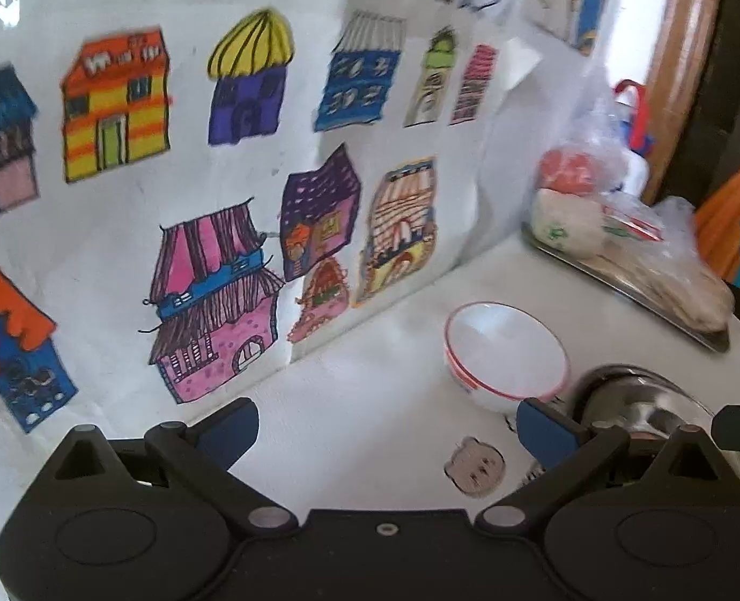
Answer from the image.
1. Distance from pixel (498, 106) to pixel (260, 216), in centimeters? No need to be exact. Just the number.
22
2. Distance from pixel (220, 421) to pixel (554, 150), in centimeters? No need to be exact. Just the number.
46
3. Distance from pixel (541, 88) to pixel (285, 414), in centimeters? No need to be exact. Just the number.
37
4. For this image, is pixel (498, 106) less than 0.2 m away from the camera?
No
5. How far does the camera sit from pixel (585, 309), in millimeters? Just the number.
358
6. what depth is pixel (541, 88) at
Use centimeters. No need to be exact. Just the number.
33
